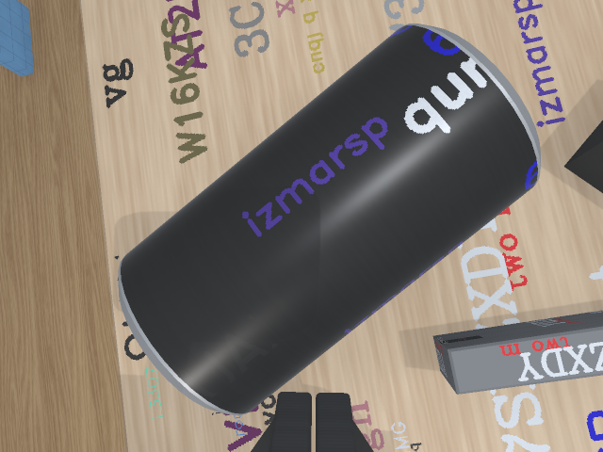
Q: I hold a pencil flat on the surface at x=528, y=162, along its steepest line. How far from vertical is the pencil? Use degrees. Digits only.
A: 37
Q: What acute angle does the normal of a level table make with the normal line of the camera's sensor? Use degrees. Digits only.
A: 12
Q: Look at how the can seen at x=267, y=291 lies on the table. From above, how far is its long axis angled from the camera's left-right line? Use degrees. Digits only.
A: 38
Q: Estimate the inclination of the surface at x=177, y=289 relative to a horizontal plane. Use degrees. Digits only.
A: 11
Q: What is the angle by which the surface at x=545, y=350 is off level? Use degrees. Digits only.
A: 0
